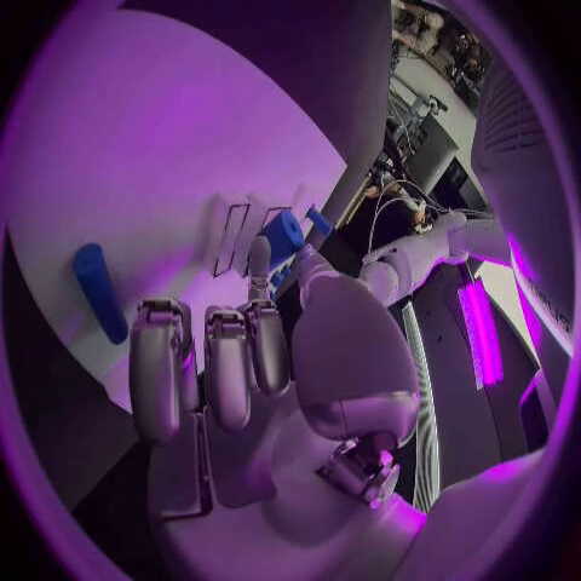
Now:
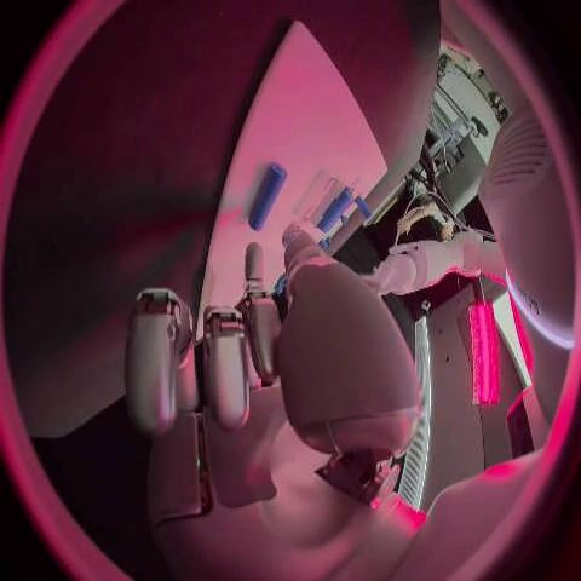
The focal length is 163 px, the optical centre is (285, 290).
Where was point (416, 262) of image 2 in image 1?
[397, 267]
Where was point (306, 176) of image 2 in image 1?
[187, 225]
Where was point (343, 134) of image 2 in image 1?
[235, 130]
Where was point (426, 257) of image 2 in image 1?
[407, 258]
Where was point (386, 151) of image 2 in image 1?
[339, 143]
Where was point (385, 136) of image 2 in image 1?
[331, 119]
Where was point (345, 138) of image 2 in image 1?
[245, 135]
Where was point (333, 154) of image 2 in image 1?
[230, 169]
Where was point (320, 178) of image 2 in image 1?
[219, 217]
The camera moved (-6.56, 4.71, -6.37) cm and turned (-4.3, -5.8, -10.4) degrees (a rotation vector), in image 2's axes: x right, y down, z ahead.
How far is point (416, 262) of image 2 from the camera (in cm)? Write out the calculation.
Same point in image 1: (397, 267)
Lens distortion: too large to triangulate
Depth by eye ≈ 35.5 cm
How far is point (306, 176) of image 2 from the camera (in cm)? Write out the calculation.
Same point in image 1: (187, 225)
Lens distortion: too large to triangulate
Depth by eye ≈ 15.2 cm
